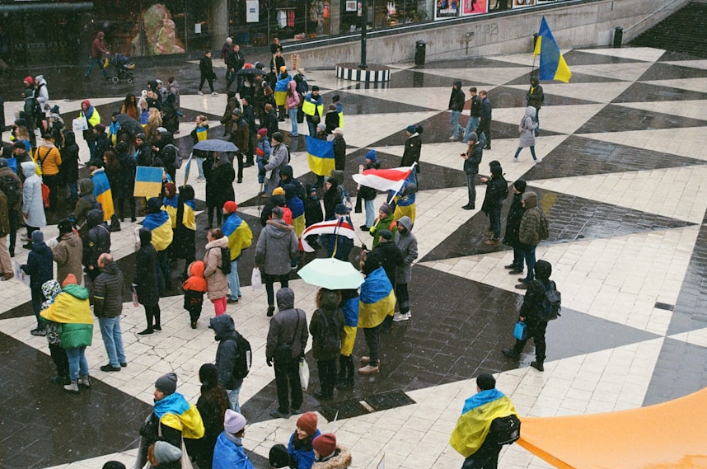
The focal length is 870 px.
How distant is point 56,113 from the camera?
1791 centimetres

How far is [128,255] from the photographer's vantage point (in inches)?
570

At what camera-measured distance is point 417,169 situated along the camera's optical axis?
1697cm

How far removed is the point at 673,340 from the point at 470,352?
304cm

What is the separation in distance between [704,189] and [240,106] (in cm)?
1053

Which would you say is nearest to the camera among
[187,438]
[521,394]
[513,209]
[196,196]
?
[187,438]

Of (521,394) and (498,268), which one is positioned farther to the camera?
(498,268)

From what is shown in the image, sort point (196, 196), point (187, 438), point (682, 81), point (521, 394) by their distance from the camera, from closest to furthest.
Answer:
point (187, 438) → point (521, 394) → point (196, 196) → point (682, 81)

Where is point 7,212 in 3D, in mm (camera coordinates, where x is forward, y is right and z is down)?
(12905, -5081, -325)

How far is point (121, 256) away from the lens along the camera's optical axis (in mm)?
14411

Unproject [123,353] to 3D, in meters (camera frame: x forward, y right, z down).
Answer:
(10.96, -2.88, 1.49)

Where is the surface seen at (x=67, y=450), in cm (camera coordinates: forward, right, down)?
(931, -304, 230)

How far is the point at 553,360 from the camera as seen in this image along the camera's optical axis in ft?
37.9

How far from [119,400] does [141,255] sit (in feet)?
6.50

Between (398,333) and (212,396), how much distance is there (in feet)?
14.8

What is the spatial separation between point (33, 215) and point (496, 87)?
62.8 ft

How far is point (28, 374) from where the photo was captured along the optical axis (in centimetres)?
1080

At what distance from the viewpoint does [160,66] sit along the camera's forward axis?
29.8 m

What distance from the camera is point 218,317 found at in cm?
901

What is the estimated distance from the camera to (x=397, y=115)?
24.5 meters

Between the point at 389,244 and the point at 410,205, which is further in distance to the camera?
the point at 410,205

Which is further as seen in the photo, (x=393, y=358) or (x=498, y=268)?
(x=498, y=268)

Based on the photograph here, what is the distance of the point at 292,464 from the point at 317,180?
1123 centimetres
